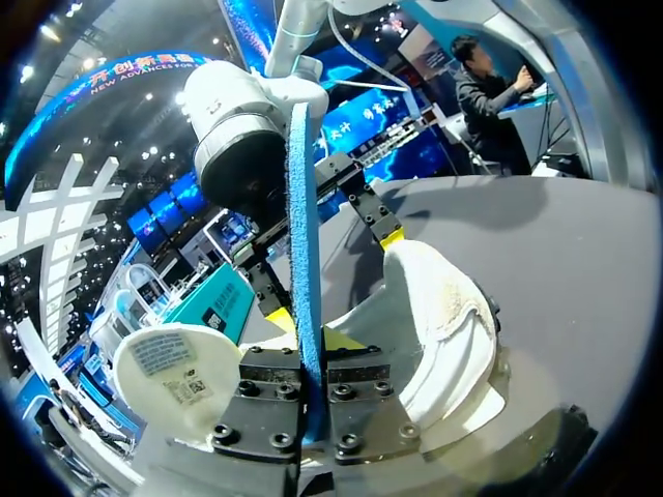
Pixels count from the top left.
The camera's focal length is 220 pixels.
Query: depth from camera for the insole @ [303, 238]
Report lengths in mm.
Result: Approximately 77 millimeters.
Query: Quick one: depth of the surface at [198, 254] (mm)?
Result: Approximately 5196 millimeters.
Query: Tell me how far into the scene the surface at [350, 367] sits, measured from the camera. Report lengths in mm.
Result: Approximately 71 millimeters.
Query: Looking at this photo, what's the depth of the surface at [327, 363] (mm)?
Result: Approximately 74 millimeters.
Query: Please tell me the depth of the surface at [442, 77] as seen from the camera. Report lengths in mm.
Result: Approximately 3149 millimeters.
